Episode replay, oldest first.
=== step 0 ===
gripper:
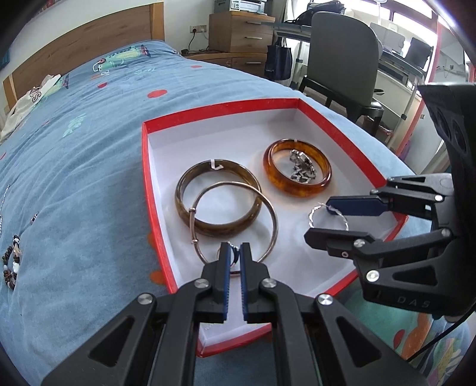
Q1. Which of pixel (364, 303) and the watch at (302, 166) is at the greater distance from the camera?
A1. Between pixel (364, 303) and the watch at (302, 166), the object deeper in the scene is the watch at (302, 166).

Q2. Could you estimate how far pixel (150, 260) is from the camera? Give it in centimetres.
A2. The scene depth at pixel (150, 260) is 11.6 cm.

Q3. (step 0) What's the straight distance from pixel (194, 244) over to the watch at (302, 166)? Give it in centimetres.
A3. The Euclidean distance from pixel (194, 244) to the watch at (302, 166) measures 12.6 cm.

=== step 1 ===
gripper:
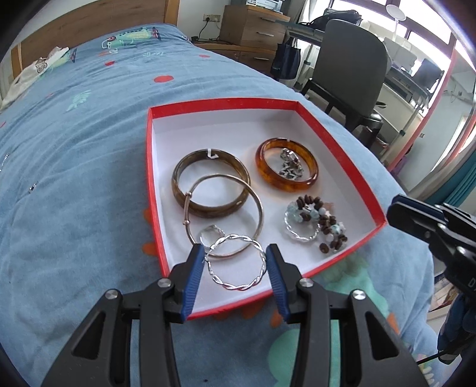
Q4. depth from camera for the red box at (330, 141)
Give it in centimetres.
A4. The camera sees the red box at (330, 141) at a depth of 19.5 cm.

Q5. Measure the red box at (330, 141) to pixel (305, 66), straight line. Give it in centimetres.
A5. Going straight from the red box at (330, 141) to pixel (305, 66) covers 170.8 cm.

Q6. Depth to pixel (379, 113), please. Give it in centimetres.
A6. Relative to the camera, pixel (379, 113) sits at a depth of 95.5 cm.

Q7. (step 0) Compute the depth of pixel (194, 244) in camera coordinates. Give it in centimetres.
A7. Pixel (194, 244) sits 12.3 cm from the camera.

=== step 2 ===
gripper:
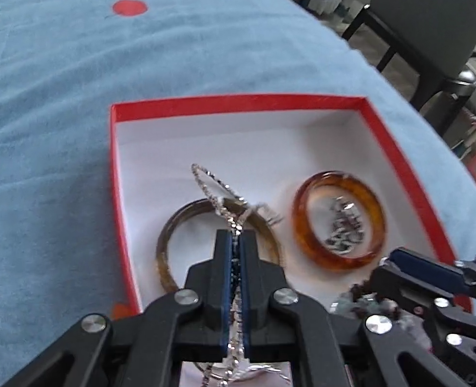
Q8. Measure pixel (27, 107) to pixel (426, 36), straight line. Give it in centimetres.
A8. The distance of pixel (27, 107) from pixel (426, 36) is about 97.6 cm.

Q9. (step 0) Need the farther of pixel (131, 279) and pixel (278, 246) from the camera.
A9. Given pixel (131, 279) and pixel (278, 246), the farther one from the lens is pixel (278, 246).

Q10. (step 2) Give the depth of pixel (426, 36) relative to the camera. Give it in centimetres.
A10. The distance from the camera to pixel (426, 36) comes out to 68.0 cm.

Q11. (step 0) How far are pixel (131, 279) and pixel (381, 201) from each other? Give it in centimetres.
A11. The straight-line distance between pixel (131, 279) and pixel (381, 201) is 19.8 cm.

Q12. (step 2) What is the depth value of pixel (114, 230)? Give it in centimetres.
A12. Seen from the camera, pixel (114, 230) lies at a depth of 16.1 cm.

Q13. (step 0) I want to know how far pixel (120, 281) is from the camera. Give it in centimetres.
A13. The camera sees pixel (120, 281) at a depth of 10.2 cm.

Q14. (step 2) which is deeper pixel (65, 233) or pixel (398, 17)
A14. For pixel (65, 233) versus pixel (398, 17), the deeper object is pixel (398, 17).

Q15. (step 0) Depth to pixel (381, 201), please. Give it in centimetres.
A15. The distance between the lens and pixel (381, 201) is 11.3 cm.

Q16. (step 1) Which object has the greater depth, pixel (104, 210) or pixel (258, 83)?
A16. Seen from the camera, of pixel (104, 210) and pixel (258, 83) the further one is pixel (258, 83).

